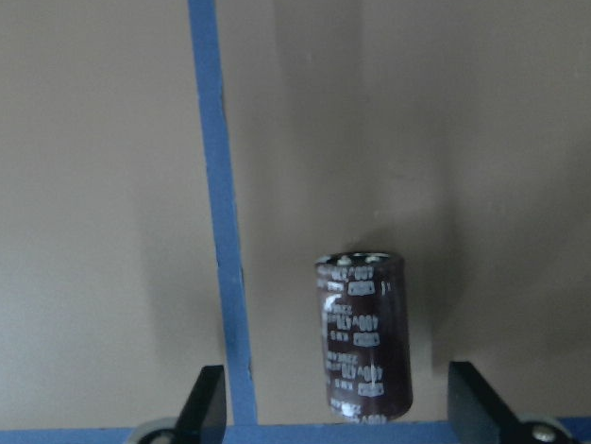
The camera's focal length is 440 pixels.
distance from camera to the spot at column 128, row 336 ... 0.177 m
range to the spot at column 119, row 164 ... 0.168 m
the capacitor at pixel column 363, row 334 depth value ... 0.136 m
camera range to the spot at column 172, row 397 ... 0.178 m
